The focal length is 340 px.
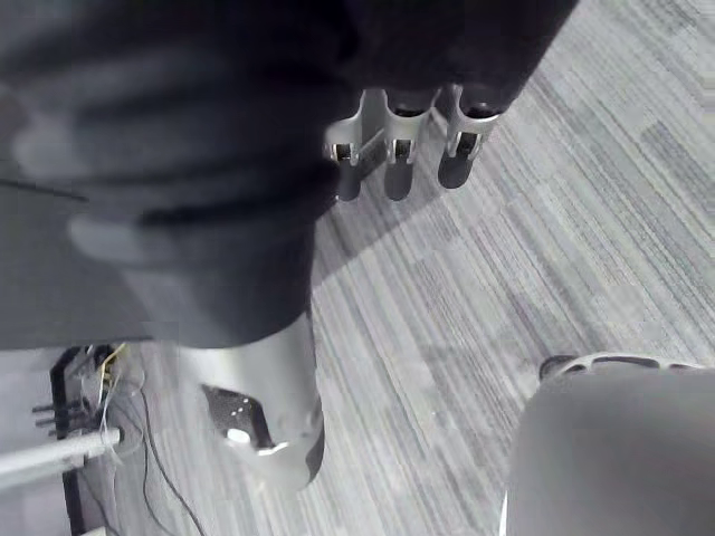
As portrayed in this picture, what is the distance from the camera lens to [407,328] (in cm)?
67.5

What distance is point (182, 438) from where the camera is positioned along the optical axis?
1.033 m

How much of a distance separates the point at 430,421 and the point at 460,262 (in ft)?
1.001

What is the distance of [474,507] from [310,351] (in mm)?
680

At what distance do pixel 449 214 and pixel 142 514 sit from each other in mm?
1355

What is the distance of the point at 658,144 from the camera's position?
48.6cm

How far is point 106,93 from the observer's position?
3.9 centimetres

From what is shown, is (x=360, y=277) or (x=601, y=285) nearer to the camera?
(x=601, y=285)

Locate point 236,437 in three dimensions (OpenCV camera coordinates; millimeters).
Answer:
(-22, 30, 65)

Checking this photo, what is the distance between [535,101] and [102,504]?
1.848 metres

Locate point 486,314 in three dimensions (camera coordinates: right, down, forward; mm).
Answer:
(245, 58, 598)

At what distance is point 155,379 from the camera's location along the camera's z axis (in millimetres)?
1132

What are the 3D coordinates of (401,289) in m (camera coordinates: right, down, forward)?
(0.109, 0.017, 0.685)

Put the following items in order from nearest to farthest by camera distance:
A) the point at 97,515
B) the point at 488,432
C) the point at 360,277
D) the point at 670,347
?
1. the point at 670,347
2. the point at 488,432
3. the point at 360,277
4. the point at 97,515

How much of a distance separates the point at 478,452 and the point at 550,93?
62.7 centimetres

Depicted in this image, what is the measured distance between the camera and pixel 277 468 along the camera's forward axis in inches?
2.83

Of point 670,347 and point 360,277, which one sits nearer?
point 670,347

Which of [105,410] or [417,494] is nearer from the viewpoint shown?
[417,494]

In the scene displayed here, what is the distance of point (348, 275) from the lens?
759 mm

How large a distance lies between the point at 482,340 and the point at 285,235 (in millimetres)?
608

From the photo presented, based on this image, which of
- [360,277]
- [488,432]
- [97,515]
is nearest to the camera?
[488,432]

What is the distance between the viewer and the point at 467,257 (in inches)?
24.40

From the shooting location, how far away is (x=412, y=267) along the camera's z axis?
67.5 centimetres
